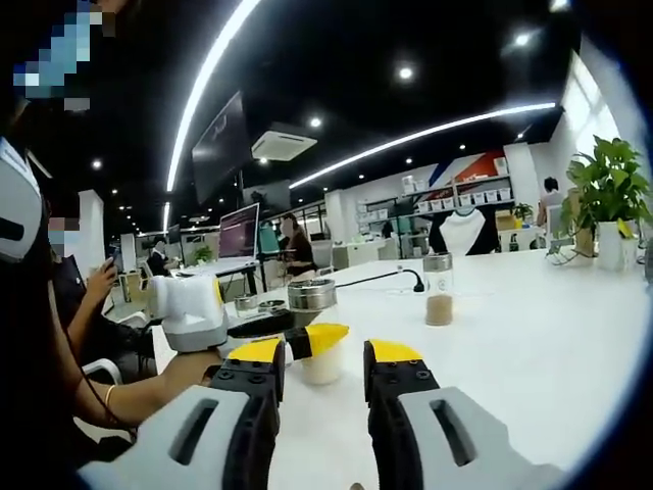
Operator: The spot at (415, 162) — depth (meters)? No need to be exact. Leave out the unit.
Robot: 5.07
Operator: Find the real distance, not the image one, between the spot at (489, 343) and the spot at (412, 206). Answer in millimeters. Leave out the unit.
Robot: 3836
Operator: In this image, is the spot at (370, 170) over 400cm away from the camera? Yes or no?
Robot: Yes.
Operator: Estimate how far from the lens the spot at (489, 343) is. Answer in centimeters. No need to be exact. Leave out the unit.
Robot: 21
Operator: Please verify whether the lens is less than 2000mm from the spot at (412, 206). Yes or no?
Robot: No.
